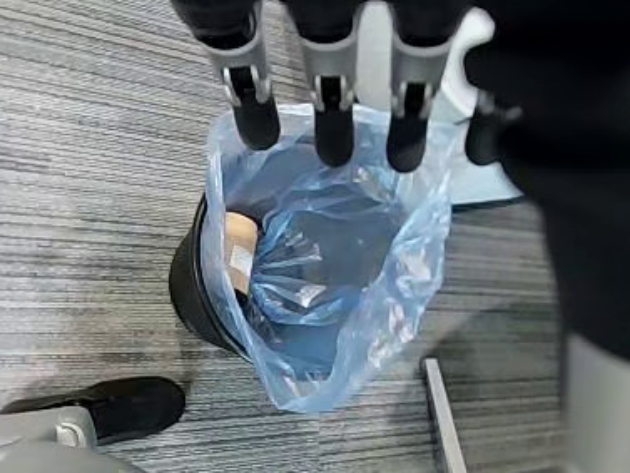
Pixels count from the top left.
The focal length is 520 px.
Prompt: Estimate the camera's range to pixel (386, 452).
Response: 0.703 meters

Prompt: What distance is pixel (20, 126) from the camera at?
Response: 0.622 meters

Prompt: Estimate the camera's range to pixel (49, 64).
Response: 0.635 meters

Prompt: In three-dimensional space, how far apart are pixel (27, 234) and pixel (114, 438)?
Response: 0.232 meters

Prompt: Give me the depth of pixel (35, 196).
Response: 0.618 meters

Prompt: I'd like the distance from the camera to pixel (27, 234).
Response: 0.612 meters

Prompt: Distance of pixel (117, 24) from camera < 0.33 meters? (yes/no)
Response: no

